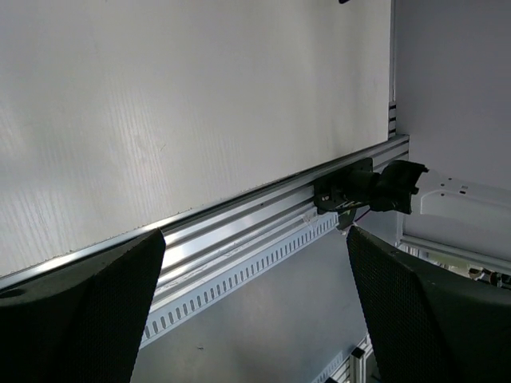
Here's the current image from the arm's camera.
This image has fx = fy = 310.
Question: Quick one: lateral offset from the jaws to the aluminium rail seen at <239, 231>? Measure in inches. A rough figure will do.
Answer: The arm's lateral step to align the jaws with the aluminium rail seen at <239, 231> is 1 inch left.

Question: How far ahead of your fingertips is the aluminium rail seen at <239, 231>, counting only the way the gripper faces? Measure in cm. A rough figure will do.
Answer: The remaining forward travel before the fingers are even with the aluminium rail seen at <239, 231> is 17 centimetres.

